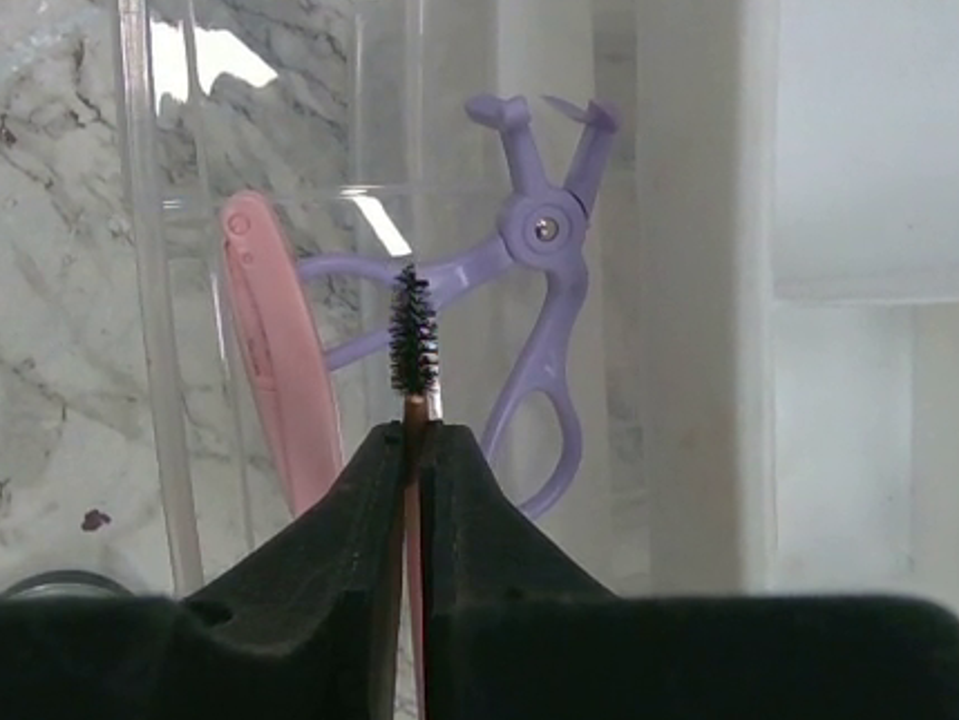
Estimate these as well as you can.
Prompt: Which way across the photo must the thin wand at (407, 332) be dragged so that it reaches the white organizer at (904, 74)? Answer right or left. Format: JSON
Response: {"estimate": "right"}

Prompt: On which side of the purple curler at (544, 229) does the gripper appear in the picture, right or left? Format: JSON
Response: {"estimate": "left"}

Prompt: How should the gripper move laterally to line up with the pink tube at (273, 354): to the right or to the left? Format: JSON
Response: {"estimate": "left"}

Prompt: Considering only the image's vertical axis, to reach the purple curler at (544, 229), which way does the white organizer at (904, 74) need to move? Format: JSON
Response: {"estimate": "down"}

